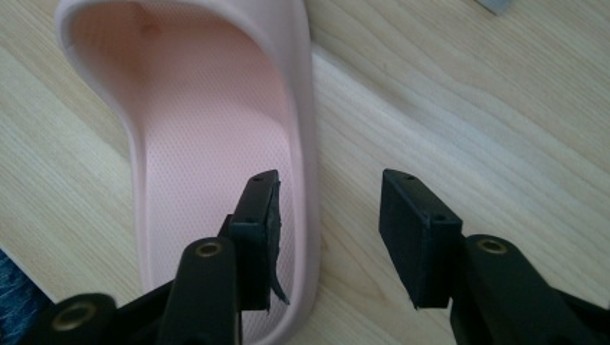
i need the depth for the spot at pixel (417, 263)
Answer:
8 cm
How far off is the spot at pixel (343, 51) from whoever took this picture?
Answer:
18 cm
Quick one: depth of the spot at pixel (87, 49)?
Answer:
12 cm
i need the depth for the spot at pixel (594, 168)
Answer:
17 cm
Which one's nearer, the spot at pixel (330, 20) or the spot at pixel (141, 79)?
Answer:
the spot at pixel (141, 79)
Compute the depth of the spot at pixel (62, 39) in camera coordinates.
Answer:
11 cm
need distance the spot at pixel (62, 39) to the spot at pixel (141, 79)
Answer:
5 cm
